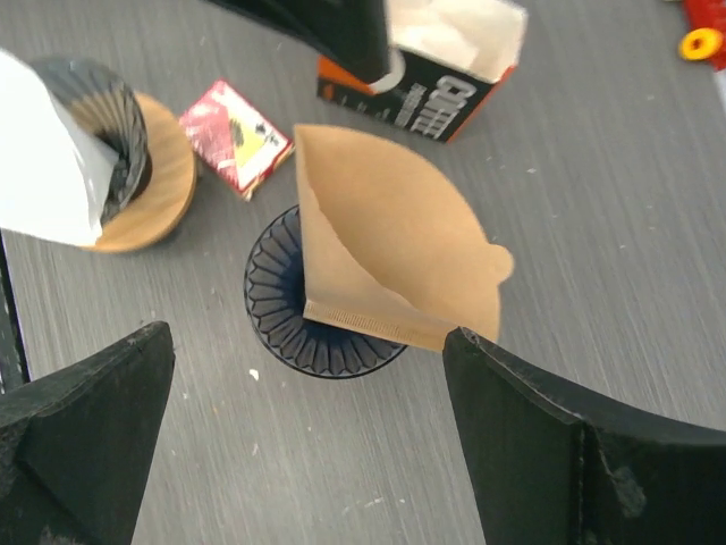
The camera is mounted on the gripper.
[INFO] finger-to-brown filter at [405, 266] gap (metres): 0.108
